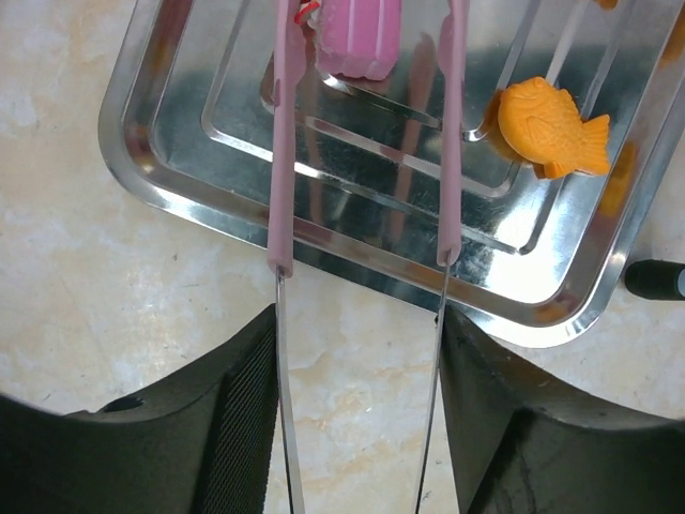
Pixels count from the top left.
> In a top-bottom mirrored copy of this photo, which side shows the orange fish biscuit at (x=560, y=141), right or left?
right
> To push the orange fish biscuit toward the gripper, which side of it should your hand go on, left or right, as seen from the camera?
right
